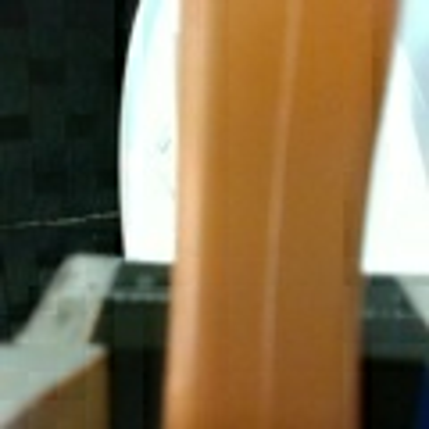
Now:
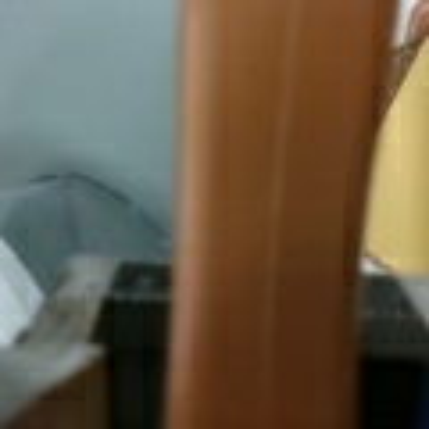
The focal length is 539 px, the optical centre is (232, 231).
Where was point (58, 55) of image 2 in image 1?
out of view
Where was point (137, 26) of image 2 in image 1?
out of view
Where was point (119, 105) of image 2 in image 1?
out of view
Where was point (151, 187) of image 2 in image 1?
out of view
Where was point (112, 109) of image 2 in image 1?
out of view
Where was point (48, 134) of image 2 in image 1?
out of view
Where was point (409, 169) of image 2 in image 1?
out of view
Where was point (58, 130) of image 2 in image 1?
out of view
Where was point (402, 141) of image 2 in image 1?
out of view
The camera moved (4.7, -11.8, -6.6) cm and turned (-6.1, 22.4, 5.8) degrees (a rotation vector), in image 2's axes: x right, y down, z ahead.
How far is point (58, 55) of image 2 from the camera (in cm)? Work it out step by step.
Same point in image 1: out of view, so can't triangulate
Depth ~ 28.1 cm
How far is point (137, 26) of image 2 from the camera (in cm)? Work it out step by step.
Same point in image 1: out of view, so can't triangulate
Depth ~ 24.6 cm
